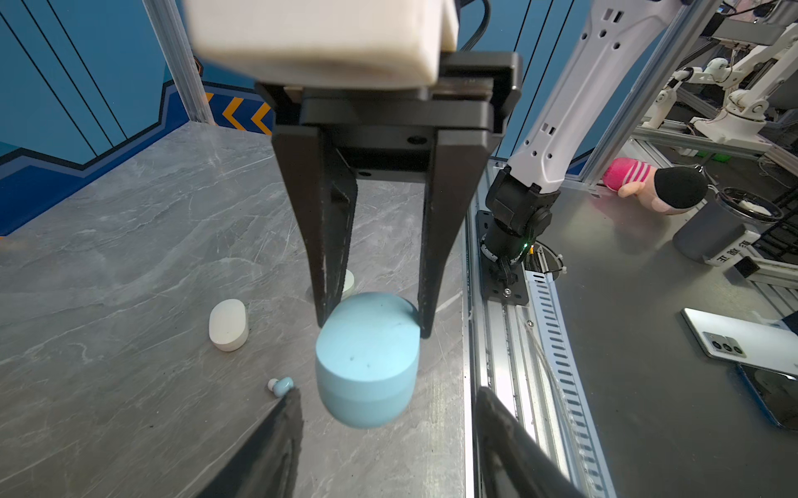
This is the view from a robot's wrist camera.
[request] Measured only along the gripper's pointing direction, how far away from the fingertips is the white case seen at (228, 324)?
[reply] 20.2 centimetres
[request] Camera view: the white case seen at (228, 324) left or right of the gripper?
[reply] left
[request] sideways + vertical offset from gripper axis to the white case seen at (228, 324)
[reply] 19.1 centimetres left, 14.5 centimetres down
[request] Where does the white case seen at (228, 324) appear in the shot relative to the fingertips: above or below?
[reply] above
